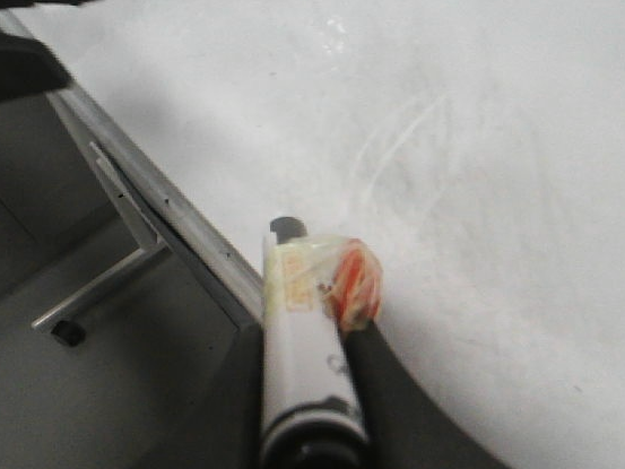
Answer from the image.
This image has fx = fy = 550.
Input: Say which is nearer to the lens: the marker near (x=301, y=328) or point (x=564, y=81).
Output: The marker near (x=301, y=328)
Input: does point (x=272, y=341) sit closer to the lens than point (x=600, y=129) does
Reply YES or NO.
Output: YES
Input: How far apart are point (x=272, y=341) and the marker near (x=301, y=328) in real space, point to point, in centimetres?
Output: 0.6 cm
